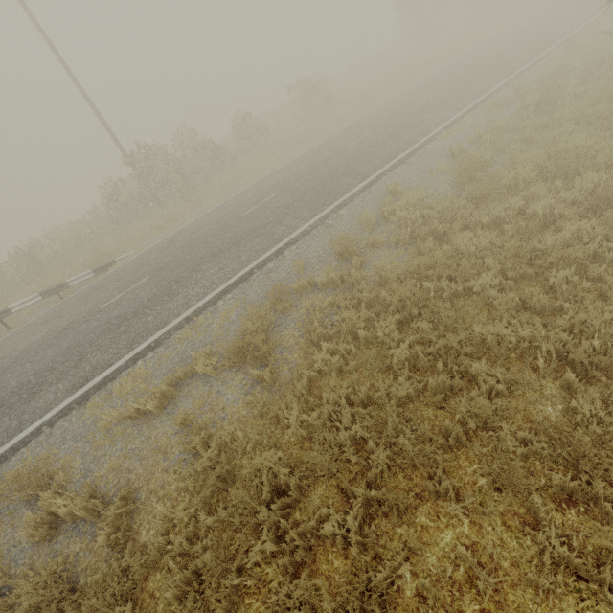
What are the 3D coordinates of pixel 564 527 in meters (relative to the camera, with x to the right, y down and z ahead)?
(2.47, 2.11, 2.93)

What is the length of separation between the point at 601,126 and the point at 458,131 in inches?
163

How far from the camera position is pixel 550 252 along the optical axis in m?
4.96

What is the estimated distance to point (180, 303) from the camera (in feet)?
27.4

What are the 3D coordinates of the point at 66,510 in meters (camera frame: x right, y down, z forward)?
(-3.52, 3.00, 4.50)

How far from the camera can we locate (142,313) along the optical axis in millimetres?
8594

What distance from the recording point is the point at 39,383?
7.67 metres

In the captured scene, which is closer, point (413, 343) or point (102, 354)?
point (413, 343)

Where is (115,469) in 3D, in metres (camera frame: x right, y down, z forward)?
(-3.19, 2.72, 5.11)

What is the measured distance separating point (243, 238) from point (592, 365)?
8985 mm

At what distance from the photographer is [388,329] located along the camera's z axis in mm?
4996

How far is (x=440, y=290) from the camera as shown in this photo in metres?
5.63

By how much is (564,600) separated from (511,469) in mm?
989

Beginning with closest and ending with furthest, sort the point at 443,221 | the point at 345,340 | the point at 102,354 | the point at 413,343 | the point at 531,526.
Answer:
the point at 531,526, the point at 413,343, the point at 345,340, the point at 443,221, the point at 102,354

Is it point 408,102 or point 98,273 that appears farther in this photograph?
point 408,102

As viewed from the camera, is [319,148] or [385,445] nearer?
[385,445]

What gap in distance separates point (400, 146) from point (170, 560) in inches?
520

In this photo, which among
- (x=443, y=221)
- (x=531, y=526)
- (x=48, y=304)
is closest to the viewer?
(x=531, y=526)

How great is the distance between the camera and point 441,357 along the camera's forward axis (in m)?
4.76

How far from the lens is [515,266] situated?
5.31 m

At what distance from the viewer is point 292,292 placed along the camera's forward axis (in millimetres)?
7188

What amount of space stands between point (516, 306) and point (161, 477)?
6060mm

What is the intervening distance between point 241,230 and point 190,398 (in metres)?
6.58
